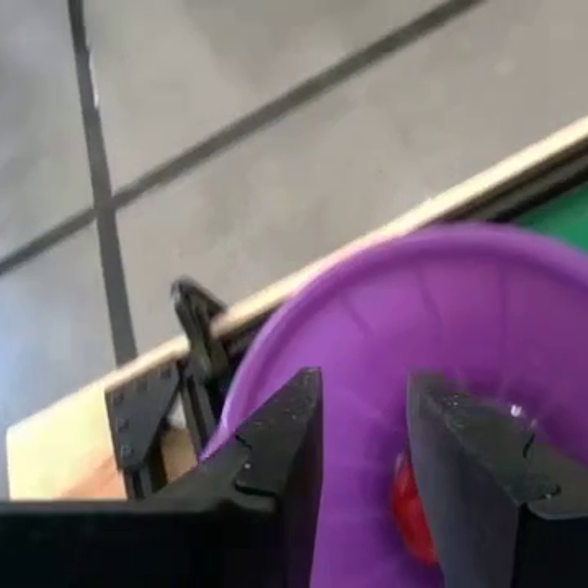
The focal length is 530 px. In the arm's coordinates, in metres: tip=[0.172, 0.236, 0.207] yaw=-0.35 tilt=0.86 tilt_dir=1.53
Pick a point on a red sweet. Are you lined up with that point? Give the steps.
Red sweet: pixel (405, 505)
Going straight down, the gripper lands at: (469, 496)
Gap right in the image: about -0.028 m
Gap up in the image: about -0.006 m
Image right, in the arm's axes = (cos(yaw), sin(yaw)) = (cos(-0.35), sin(-0.35)) = (0.939, -0.343)
Image up, in the arm's axes = (-sin(yaw), cos(yaw)) = (0.343, 0.939)
Move = gap right * image right + gap up * image up = -0.028 * (0.939, -0.343) + (-0.006) * (0.343, 0.939) = (-0.028, 0.004) m
Goal = tip + move = (0.172, 0.236) + (-0.028, 0.004) = (0.144, 0.240) m
Distance to move = sqrt((-0.028)^2 + 0.004^2) = 0.028 m
Lined up (within 0.02 m)? 0.028 >= 0.02, so no
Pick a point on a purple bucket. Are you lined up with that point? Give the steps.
Purple bucket: pixel (474, 302)
Going straight down, the gripper lands at: (469, 496)
Gap right in the image: about 0.020 m
Gap up in the image: about 0.068 m
Image right, in the arm's axes = (cos(yaw), sin(yaw)) = (cos(-0.35), sin(-0.35)) = (0.939, -0.343)
Image up, in the arm's axes = (-sin(yaw), cos(yaw)) = (0.343, 0.939)
Move = gap right * image right + gap up * image up = 0.020 * (0.939, -0.343) + 0.068 * (0.343, 0.939) = (0.042, 0.057) m
Goal = tip + move = (0.172, 0.236) + (0.042, 0.057) = (0.214, 0.293) m
Distance to move = sqrt(0.042^2 + 0.057^2) = 0.071 m
Lined up (within 0.02 m)? 0.071 >= 0.02, so no
